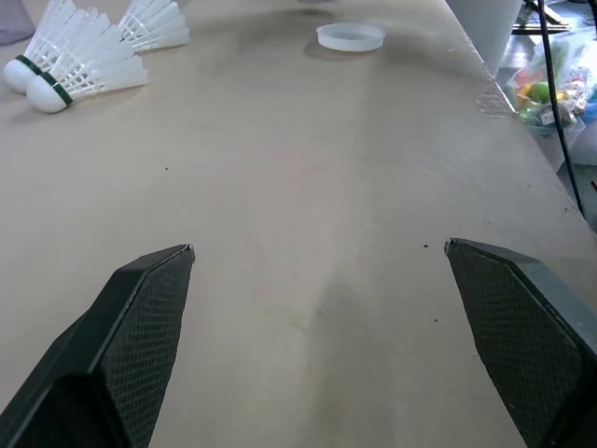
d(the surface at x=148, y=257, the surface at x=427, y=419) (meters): 0.09
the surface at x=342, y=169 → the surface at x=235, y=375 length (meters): 0.13
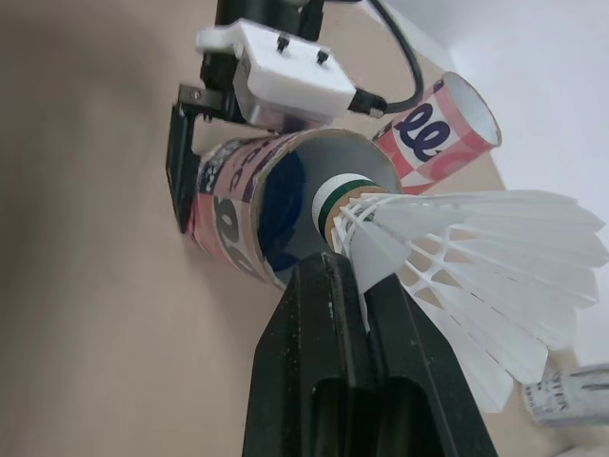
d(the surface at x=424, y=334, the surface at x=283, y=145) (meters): 0.09
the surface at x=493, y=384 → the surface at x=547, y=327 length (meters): 0.02
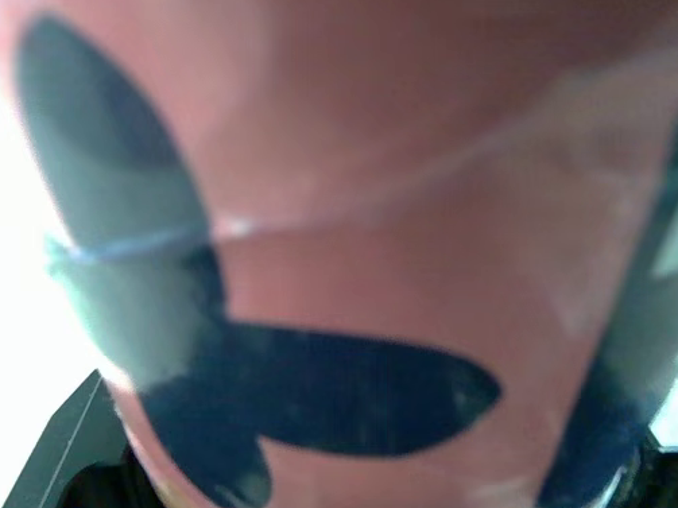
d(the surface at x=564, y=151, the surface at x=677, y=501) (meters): 0.05
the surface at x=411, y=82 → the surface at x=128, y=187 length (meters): 0.03
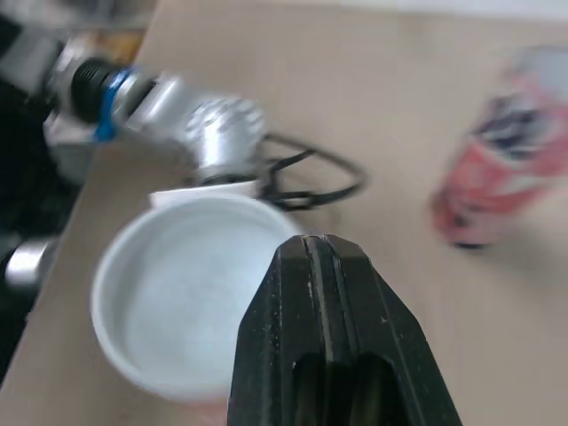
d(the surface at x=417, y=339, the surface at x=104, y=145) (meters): 0.36
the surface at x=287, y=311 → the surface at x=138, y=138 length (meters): 0.27
